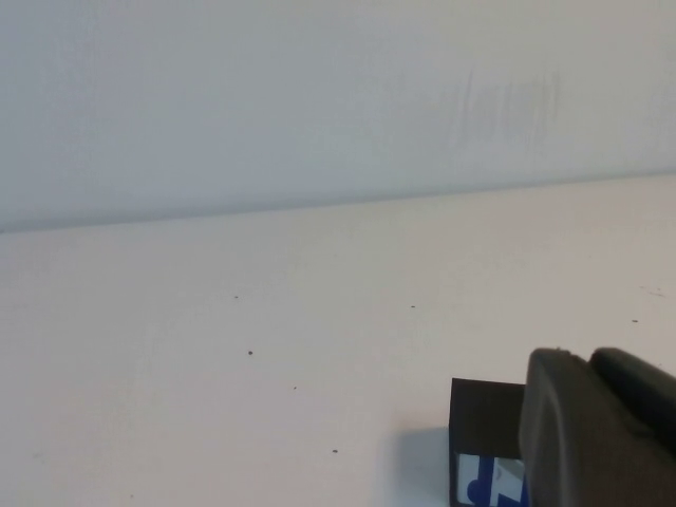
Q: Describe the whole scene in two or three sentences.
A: A pale, mostly bare surface with a few small dark specks meets a plain light wall at the back. Near the bottom right is a black box-like object with a blue and white design on its lower part. A dark gripper finger at the right edge partly covers it.
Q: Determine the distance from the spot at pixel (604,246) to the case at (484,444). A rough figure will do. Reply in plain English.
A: The real-world distance between the spot at pixel (604,246) and the case at (484,444) is approximately 39 cm.
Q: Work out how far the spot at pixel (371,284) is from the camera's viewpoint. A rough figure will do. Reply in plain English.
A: The spot at pixel (371,284) is at a depth of 59 cm.
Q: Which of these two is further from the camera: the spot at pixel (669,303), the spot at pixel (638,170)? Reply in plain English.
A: Seen from the camera, of the spot at pixel (669,303) and the spot at pixel (638,170) the further one is the spot at pixel (638,170).
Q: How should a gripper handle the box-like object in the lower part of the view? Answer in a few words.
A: Grip its sides gently, without crushing.
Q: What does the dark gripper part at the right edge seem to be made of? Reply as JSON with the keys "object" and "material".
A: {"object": "gripper part", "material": "plastic or rubber"}
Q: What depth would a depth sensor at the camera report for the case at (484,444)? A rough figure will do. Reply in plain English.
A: The estimated depth of the case at (484,444) from the camera is 33 cm.
